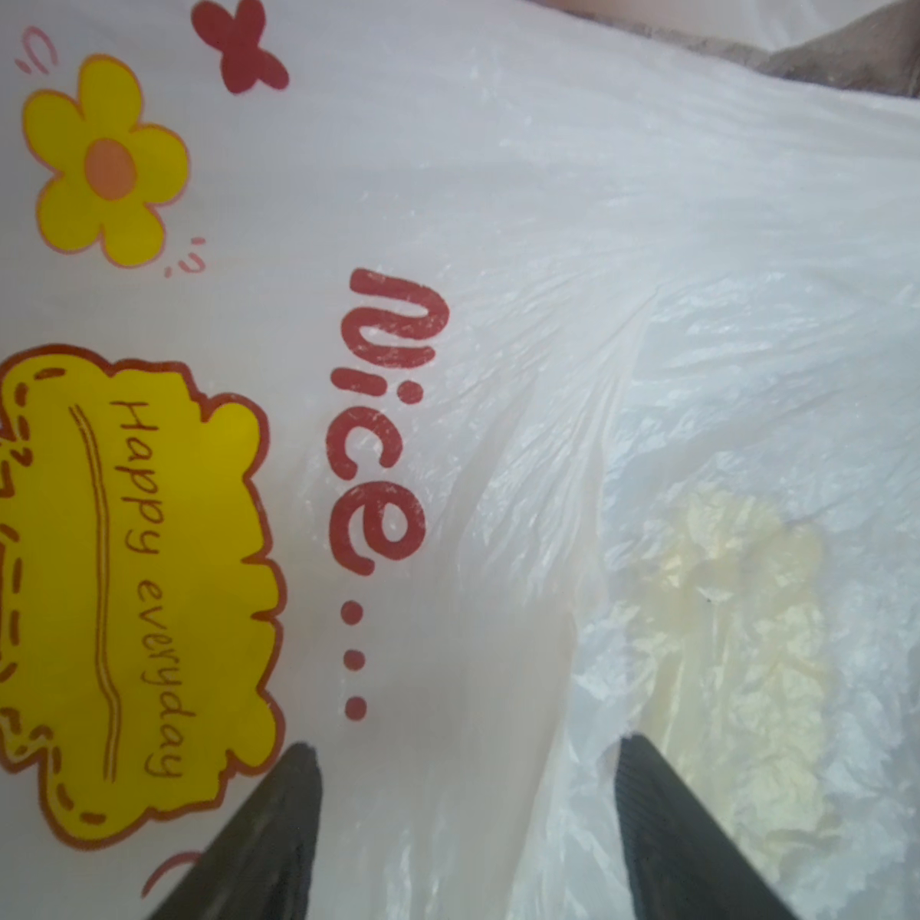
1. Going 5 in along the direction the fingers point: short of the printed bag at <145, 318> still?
No
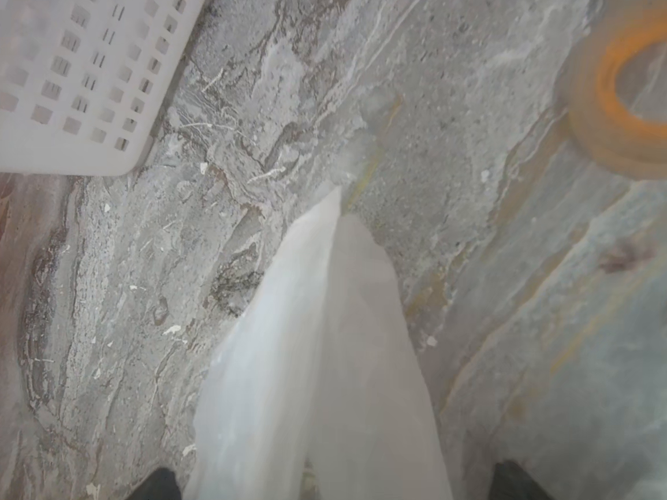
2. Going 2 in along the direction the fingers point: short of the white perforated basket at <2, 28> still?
Yes
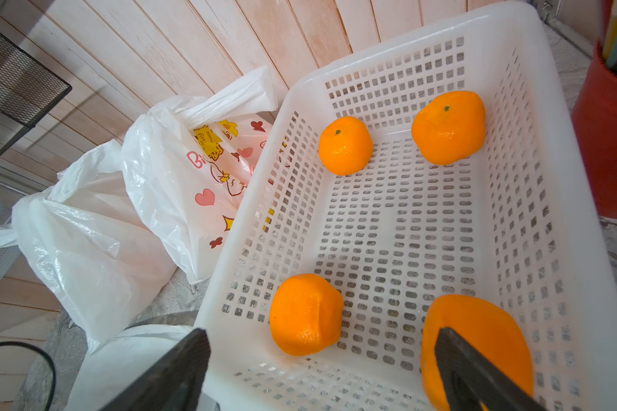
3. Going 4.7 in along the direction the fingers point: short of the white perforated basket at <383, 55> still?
Yes
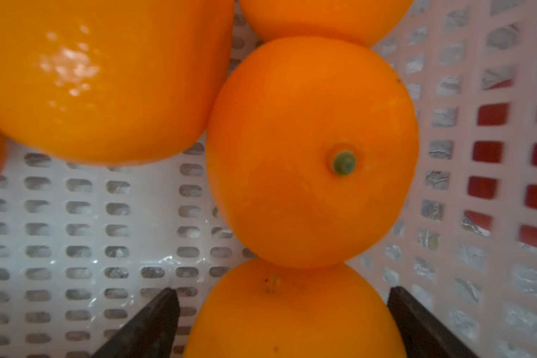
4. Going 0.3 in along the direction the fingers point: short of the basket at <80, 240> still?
Yes
